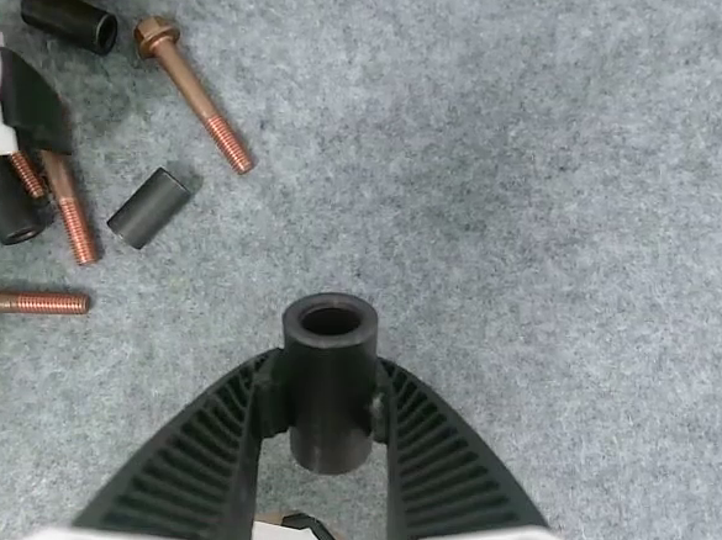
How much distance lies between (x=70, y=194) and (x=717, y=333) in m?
0.32

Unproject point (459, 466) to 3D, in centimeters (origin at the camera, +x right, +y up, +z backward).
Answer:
(1.7, -3.3, -9.4)

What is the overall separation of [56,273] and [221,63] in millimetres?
121

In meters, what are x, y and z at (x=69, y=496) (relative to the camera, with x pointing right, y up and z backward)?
(-0.130, -0.101, -0.248)

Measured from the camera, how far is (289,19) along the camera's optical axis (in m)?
0.26

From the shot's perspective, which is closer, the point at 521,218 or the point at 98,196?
the point at 98,196

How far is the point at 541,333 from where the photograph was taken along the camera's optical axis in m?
0.27

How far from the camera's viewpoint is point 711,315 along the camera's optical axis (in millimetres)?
284

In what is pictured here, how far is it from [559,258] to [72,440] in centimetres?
24.3

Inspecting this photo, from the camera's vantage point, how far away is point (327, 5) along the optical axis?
0.26 metres

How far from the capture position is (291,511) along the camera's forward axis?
0.26 metres

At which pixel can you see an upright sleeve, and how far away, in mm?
[330,377], 115 mm

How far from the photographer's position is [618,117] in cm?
28.0

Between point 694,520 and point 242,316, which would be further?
point 694,520

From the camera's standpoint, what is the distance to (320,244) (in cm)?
26.2

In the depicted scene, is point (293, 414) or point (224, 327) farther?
point (224, 327)

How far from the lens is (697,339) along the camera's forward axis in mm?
283

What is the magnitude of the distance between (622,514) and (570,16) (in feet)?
0.81
